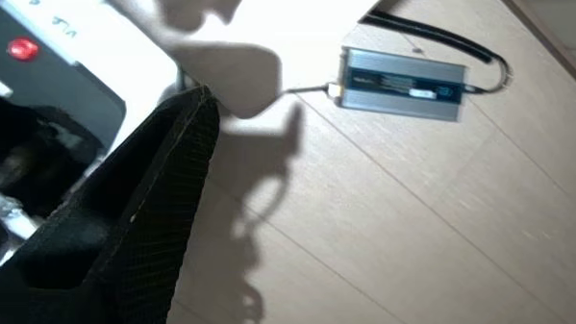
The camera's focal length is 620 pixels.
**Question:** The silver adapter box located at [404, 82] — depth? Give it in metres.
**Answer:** 1.097m

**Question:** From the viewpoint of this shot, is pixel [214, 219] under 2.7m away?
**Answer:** yes

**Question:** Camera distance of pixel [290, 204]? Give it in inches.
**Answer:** 44.1in

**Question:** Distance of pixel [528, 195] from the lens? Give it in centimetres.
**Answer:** 115.6cm

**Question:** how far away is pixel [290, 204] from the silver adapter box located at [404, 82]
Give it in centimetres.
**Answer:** 29.7cm

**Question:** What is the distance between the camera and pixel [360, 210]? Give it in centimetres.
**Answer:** 113.2cm

